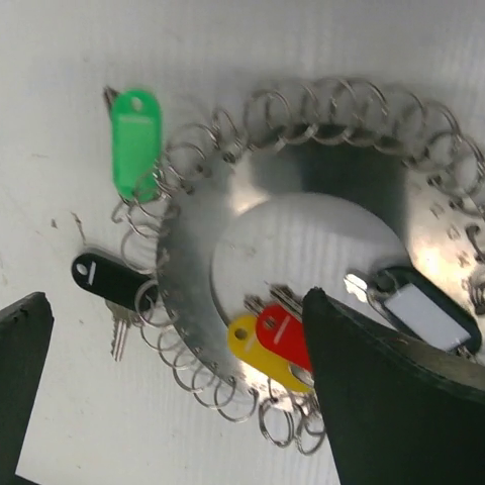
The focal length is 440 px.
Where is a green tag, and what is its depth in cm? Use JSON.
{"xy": [135, 110], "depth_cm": 17.8}
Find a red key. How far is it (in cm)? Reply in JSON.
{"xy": [278, 325], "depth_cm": 19.4}
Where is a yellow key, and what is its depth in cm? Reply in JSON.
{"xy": [243, 343], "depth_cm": 20.5}
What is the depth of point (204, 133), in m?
0.171
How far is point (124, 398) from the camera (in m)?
0.260
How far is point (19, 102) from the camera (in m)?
0.202
